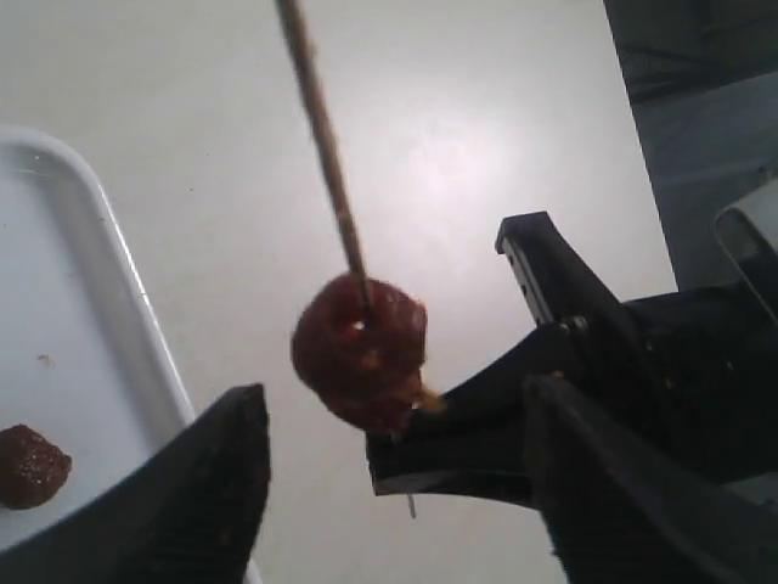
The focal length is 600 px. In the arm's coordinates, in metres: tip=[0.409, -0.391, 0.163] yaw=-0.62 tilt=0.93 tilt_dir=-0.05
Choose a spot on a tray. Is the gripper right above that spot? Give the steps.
Tray: pixel (90, 377)
Spot straight below the gripper: (48, 370)
Gap right in the image ~ 0.016 m
Gap up in the image ~ -0.003 m
Image right, in the arm's axes = (cos(yaw), sin(yaw)) = (cos(-0.62), sin(-0.62)) = (0.814, -0.581)
Image up, in the arm's axes = (-sin(yaw), cos(yaw)) = (0.581, 0.814)
Move = gap right * image right + gap up * image up = 0.016 * (0.814, -0.581) + (-0.003) * (0.581, 0.814) = (0.011, -0.012) m
Target = tip + move = (0.409, -0.391) + (0.011, -0.012) = (0.420, -0.403) m
Distance to move = sqrt(0.011**2 + (-0.012)**2) = 0.016 m
Lined up (within 0.02 m)? 0.016 < 0.02, so yes
